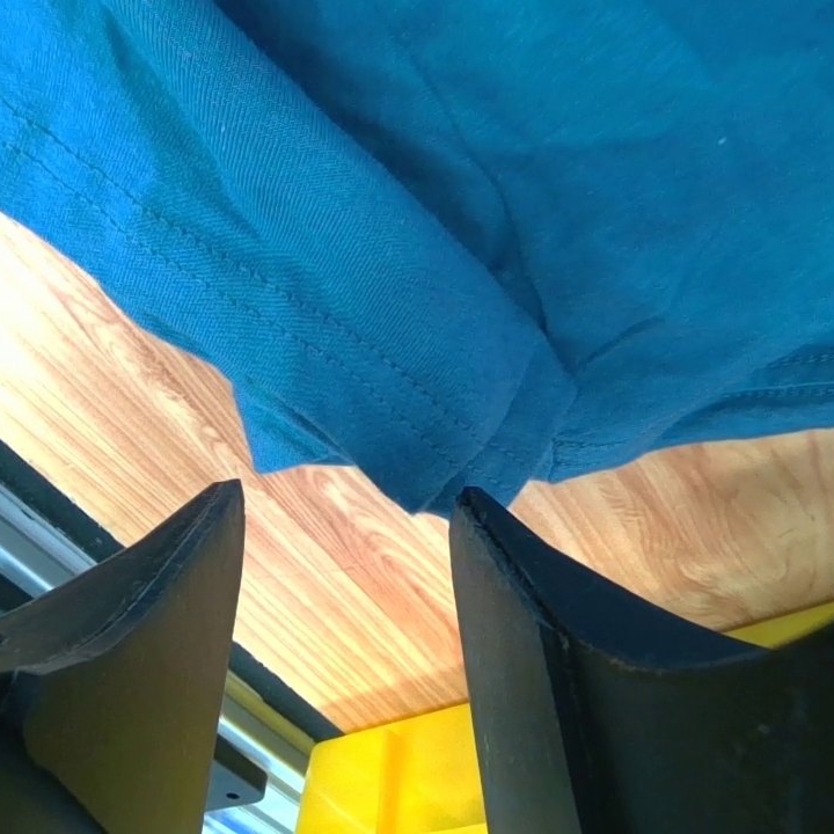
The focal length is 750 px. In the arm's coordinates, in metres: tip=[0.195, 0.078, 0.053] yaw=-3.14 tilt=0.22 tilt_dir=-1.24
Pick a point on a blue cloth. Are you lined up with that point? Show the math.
Blue cloth: at (543, 235)
Going straight down, the gripper lands at: (357, 374)
Offset right in the picture ≈ 0.039 m
Offset up in the picture ≈ 0.040 m
Picture right, in the arm's axes = (cos(yaw), sin(yaw)) = (cos(-3.14), sin(-3.14)) = (-1.000, -0.002)
Picture up, in the arm's axes = (-sin(yaw), cos(yaw)) = (0.002, -1.000)
Move = offset right · picture right + offset up · picture up = 0.039 · (-1.000, -0.002) + 0.040 · (0.002, -1.000) = (-0.039, -0.040) m
Goal = tip + move = (0.195, 0.078) + (-0.039, -0.040) = (0.156, 0.038) m
Distance to move = √((-0.039)² + (-0.040)²) = 0.056 m
Lined up (within 0.02 m)? 0.056 ≥ 0.02, so no
